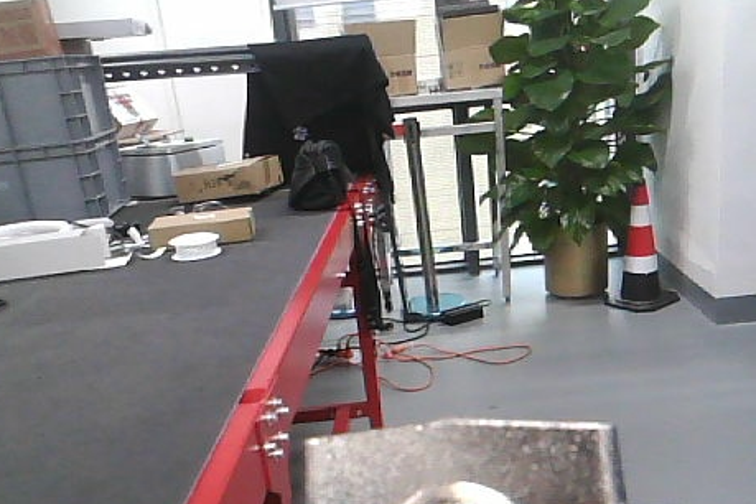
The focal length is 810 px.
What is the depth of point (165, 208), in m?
2.249
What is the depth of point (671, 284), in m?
3.357
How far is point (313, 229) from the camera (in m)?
1.868
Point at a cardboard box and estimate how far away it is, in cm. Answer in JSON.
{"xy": [246, 177], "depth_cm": 226.0}
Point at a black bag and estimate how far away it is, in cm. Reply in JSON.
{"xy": [318, 180], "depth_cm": 207.7}
